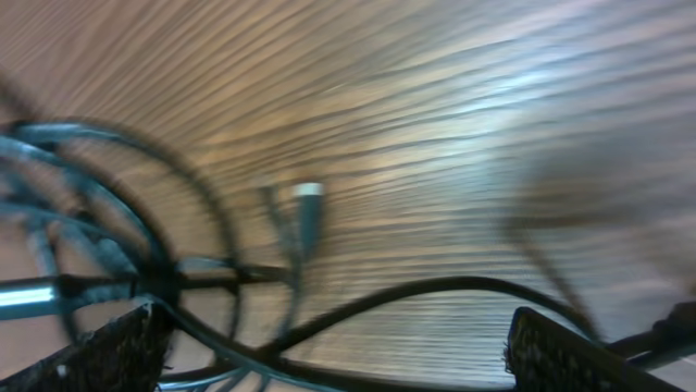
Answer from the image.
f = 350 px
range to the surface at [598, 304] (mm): 140
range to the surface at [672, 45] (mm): 122
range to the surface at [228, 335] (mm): 237
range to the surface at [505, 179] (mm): 151
